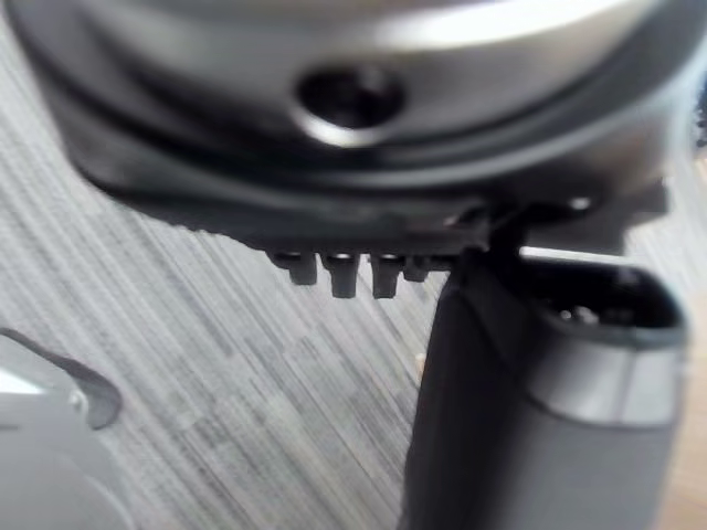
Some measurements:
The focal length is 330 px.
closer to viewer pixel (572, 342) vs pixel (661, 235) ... pixel (572, 342)
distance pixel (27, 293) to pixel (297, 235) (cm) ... 59.0
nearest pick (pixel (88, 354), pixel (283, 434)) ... pixel (88, 354)
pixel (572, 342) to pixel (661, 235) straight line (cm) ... 136.9
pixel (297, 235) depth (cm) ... 6.5
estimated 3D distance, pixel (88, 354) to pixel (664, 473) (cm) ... 61.7
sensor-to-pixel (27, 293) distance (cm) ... 44.6
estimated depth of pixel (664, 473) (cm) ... 4.0
